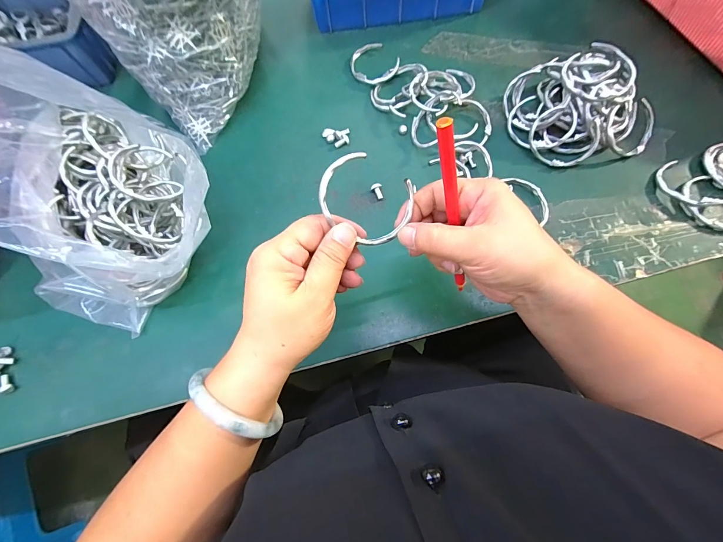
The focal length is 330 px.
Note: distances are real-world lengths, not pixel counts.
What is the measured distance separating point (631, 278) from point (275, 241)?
13.49 inches

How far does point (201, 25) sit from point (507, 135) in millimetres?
345

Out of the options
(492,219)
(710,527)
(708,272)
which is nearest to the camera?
(710,527)

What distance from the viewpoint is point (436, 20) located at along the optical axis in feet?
1.452

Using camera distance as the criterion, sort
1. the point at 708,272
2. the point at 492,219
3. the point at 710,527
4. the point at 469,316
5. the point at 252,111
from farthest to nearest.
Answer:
the point at 708,272 > the point at 252,111 > the point at 469,316 > the point at 492,219 > the point at 710,527

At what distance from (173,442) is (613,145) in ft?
1.542

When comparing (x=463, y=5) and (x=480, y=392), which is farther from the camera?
(x=463, y=5)

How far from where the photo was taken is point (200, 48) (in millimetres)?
340

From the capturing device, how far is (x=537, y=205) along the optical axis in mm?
352

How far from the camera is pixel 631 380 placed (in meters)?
0.236

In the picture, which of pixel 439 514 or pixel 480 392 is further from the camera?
pixel 480 392

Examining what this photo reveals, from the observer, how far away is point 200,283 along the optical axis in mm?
350

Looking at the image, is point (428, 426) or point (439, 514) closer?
point (439, 514)

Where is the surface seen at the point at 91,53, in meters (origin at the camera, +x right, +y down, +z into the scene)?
(-0.336, -0.271, 0.412)

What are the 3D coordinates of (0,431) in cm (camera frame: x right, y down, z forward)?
(-34.1, 15.2, 31.2)

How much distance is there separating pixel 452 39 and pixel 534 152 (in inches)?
7.78

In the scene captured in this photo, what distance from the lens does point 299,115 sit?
1.336 ft

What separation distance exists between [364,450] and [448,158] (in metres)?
0.173

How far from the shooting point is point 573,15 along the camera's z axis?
43.2cm

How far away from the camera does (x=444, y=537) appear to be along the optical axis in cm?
13.7

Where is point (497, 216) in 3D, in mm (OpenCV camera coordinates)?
(86, -34, 209)

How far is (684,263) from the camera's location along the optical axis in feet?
1.068

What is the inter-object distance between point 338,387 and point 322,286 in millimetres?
226
